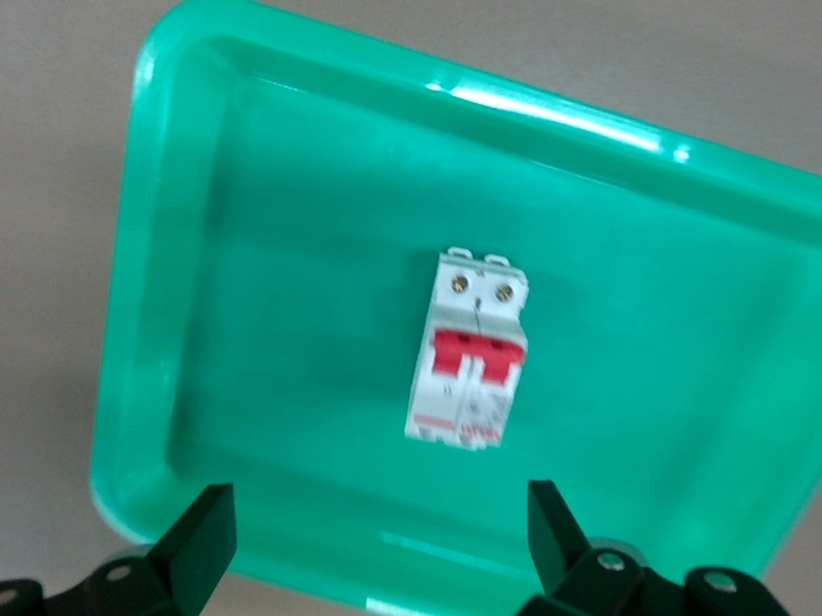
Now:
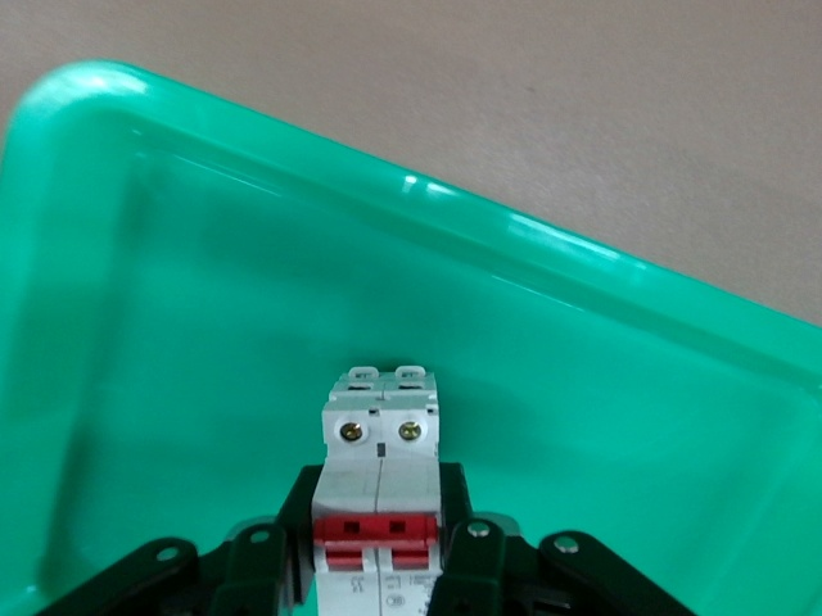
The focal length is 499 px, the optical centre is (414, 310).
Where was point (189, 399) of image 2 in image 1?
[282, 292]
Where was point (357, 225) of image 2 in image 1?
[418, 126]
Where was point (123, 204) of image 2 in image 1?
[220, 124]
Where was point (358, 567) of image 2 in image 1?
[454, 374]
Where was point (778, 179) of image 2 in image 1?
[783, 53]
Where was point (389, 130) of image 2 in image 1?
[441, 40]
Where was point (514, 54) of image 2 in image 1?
out of view
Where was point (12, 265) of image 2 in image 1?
[141, 176]
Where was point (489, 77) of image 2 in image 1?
out of view
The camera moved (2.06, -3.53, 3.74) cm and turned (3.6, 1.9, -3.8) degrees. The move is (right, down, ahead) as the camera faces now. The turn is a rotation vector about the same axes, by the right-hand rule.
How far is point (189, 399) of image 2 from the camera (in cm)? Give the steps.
Match in image 1: (282, 292)
Lens distortion: small
Without the rotation = (282, 292) rotated by (-3.6, -1.9, 3.8) degrees = (265, 314)
Shift in y = 314 − 399 = -85 px
Pixels from centre = 314 − 310 = 4 px
Depth = (focal length × move down − pixels from centre × move ahead) / shift = (499 × (-3.53) − 4 × 3.74) / (-85) = (-1761.47 − 14.96) / (-85) = -1776.43 / (-85) = 20.9 cm
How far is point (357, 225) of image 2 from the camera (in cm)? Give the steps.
Match in image 1: (418, 126)
Lens distortion: small
Without the rotation = (418, 126) rotated by (-3.6, -1.9, 3.8) degrees = (412, 161)
Shift in y = 161 − 225 = -64 px
Pixels from centre = 161 − 310 = -149 px
Depth = (focal length × move down − pixels from centre × move ahead) / shift = (499 × (-3.53) − (-149) × 3.74) / (-64) = (-1761.47 − (-557.26)) / (-64) = -1204.21 / (-64) = 18.8 cm
